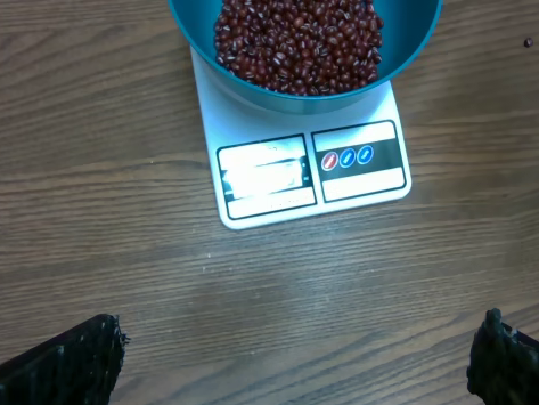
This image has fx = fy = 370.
Input: Would the gripper still be short of the light-blue bowl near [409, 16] after advancing 10 cm in the direction it points?
Output: Yep
Input: Robot self-check: advance 29 cm in gripper direction; still short of the white scale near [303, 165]?
Output: Nope
Input: distance left right from fingers to the light-blue bowl? Roughly is fine.
Output: 7 cm right, more or less.
